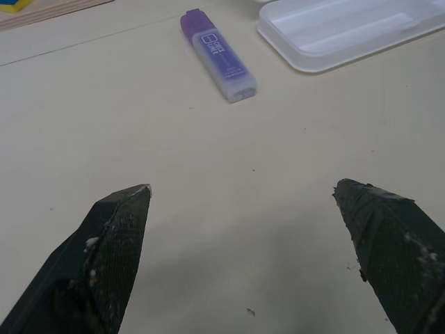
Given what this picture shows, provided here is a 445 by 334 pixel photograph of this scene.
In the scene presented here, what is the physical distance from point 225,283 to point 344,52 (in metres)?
0.200

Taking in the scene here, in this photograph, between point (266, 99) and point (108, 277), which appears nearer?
point (108, 277)

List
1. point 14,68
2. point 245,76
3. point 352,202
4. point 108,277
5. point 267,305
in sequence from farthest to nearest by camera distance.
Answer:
1. point 14,68
2. point 245,76
3. point 267,305
4. point 352,202
5. point 108,277

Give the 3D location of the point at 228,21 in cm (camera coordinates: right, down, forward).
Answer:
(0.7, -14.4, 26.9)

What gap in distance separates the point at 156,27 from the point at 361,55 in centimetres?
19.2

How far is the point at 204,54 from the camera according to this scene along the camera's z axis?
0.741ft

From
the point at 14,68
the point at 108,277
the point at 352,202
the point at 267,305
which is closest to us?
the point at 108,277

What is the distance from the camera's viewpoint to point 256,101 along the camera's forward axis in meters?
0.207

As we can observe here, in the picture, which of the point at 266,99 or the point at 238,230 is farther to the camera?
the point at 266,99

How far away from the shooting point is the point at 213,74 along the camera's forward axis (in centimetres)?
22.0

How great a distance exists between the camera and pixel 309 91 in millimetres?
208

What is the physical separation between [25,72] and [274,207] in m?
0.257

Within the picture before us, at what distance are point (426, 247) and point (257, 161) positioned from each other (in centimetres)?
12.0

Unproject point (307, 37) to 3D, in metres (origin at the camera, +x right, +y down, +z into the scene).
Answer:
(0.076, -0.116, 0.244)

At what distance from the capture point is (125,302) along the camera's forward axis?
0.250 feet

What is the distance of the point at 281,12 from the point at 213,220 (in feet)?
0.735

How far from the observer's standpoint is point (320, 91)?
20.7 centimetres

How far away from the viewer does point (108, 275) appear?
0.067m

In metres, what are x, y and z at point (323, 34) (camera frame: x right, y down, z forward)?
(0.090, -0.119, 0.245)

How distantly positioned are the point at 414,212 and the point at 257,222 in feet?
0.282

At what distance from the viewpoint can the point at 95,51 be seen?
0.261 metres

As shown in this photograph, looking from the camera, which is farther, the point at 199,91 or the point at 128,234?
the point at 199,91

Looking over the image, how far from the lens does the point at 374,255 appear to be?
3.10 inches
